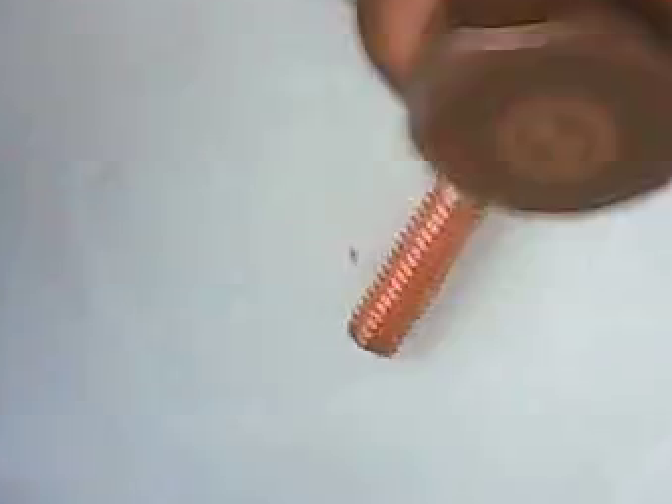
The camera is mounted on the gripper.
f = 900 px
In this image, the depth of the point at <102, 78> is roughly 28.7 cm.
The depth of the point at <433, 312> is 30.2 cm.
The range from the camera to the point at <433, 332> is 30.2 cm.
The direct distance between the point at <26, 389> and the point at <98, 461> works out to 3.2 cm.
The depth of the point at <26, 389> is 28.8 cm.
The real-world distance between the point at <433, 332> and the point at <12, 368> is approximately 13.7 cm.
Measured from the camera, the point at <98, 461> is 29.1 cm away.
